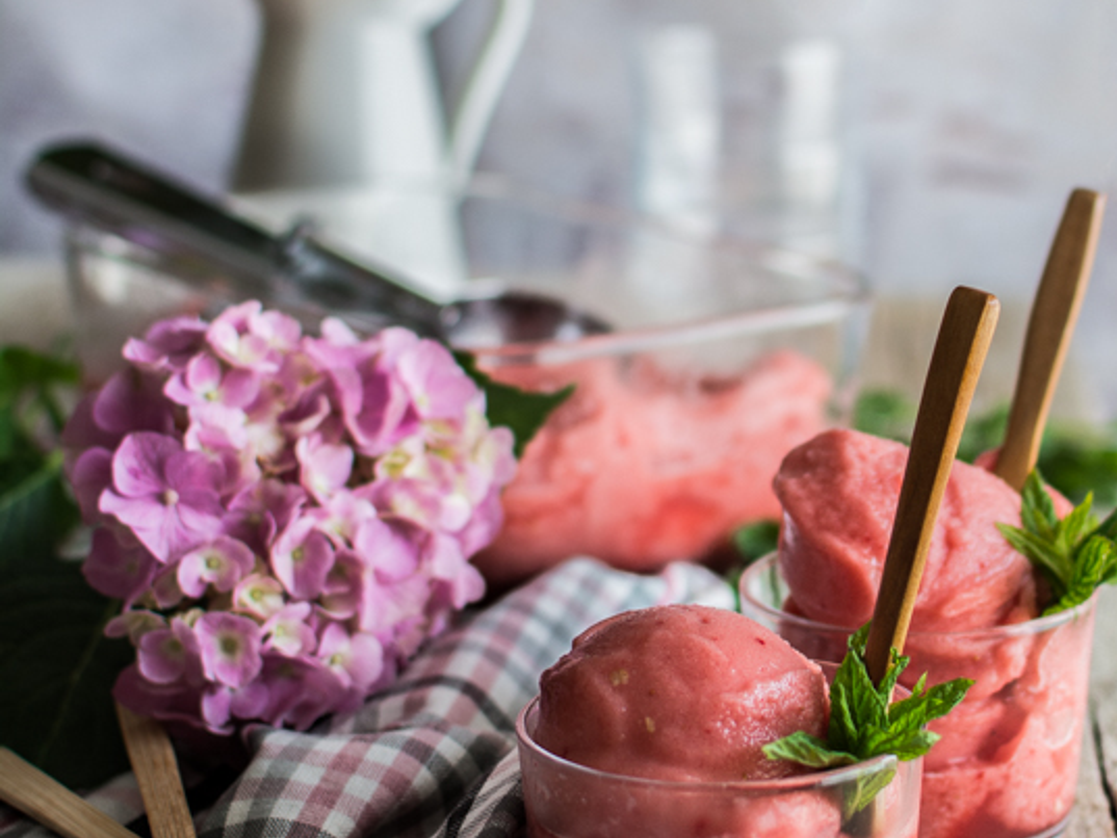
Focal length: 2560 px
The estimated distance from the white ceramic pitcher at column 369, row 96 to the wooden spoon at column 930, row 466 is 47.4 cm.
